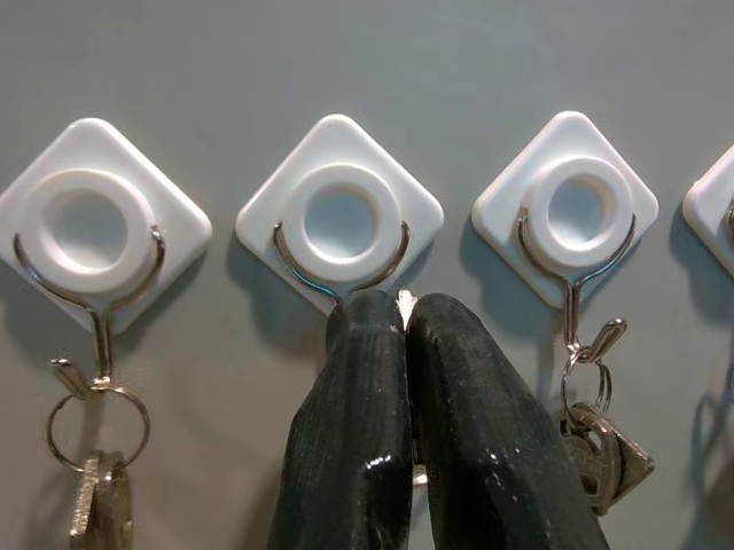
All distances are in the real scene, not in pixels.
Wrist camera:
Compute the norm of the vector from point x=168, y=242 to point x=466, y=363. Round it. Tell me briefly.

3 inches or so.

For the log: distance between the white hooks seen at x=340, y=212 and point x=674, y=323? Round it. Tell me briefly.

Best guess: 4 inches.

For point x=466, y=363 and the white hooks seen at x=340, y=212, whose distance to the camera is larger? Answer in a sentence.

It's the white hooks seen at x=340, y=212.

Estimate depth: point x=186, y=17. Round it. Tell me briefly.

Close to 4 inches.

